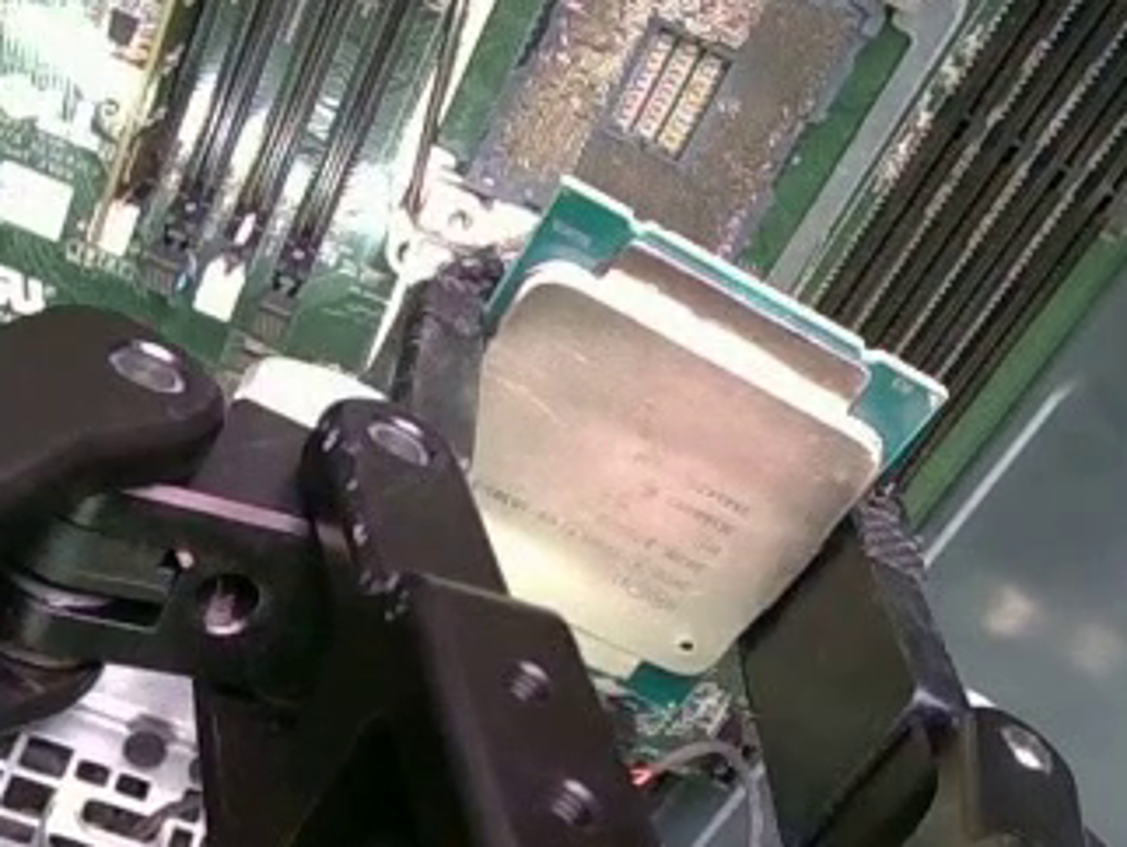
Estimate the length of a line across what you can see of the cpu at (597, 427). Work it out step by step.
Real size: about 4.3 cm
Edge pixels: (479, 358), (815, 554)
Apparent size = sqrt((815 - 479)^2 + (554 - 358)^2) = 389 px
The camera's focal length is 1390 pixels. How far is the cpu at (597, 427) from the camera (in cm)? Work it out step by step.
Distance from the camera = focal length * real size / apparent size = 1390 * 4.3 / 389 = 15.4 cm
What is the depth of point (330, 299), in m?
0.262
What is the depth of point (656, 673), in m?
0.165
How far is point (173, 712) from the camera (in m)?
0.342
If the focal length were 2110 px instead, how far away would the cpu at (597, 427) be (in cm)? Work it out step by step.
Distance from the camera = focal length * real size / apparent size = 2110 * 4.3 / 389 = 23.3 cm
